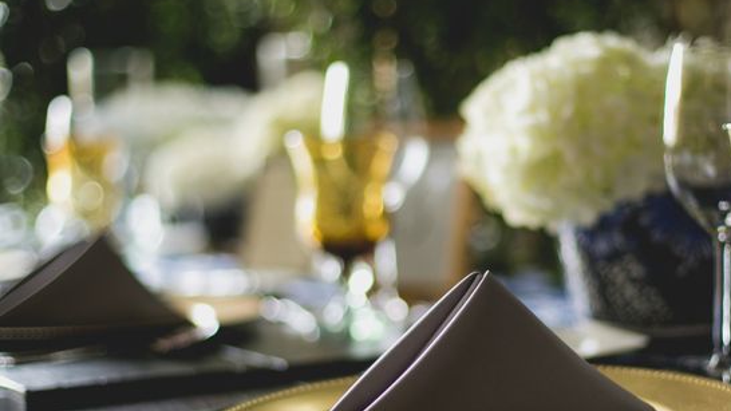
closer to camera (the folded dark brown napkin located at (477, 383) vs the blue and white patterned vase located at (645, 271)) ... The folded dark brown napkin.
